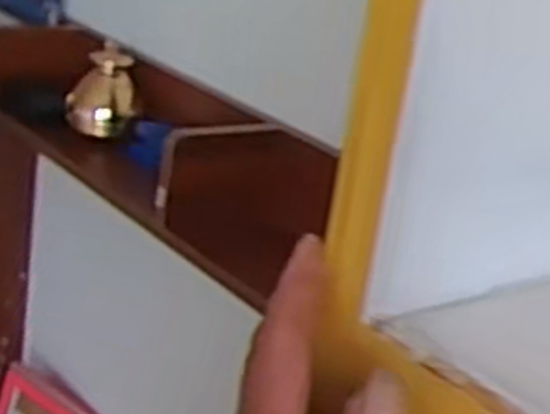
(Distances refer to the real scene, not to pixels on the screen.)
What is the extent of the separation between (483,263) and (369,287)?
6.7 cm

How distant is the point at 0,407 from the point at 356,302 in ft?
3.151

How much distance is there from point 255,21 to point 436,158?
1.196m

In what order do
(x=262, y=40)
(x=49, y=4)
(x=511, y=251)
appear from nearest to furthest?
1. (x=511, y=251)
2. (x=49, y=4)
3. (x=262, y=40)

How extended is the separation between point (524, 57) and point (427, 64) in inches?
2.28

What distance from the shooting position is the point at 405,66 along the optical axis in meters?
0.353

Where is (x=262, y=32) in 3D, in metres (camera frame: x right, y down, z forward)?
(-0.017, -0.250, 1.562)

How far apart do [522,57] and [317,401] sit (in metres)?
0.145

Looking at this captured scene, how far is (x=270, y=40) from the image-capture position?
1561 mm

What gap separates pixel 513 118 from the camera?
409 millimetres

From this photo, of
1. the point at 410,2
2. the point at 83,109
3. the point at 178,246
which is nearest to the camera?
the point at 410,2

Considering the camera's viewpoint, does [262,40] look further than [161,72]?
Yes

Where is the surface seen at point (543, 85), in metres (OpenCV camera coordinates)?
(0.101, -0.046, 0.412)

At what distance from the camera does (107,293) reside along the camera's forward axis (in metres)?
1.409

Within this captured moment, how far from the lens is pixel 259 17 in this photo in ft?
5.135

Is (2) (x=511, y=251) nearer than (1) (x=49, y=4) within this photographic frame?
Yes

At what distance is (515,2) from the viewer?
0.382 m

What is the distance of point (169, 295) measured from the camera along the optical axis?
5.039ft

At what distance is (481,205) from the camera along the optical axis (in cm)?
41.4

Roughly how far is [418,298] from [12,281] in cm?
96.9

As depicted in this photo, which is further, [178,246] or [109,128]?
[109,128]

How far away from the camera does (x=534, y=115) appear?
416 millimetres

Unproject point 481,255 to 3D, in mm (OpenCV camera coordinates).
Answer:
(79, 19, 423)
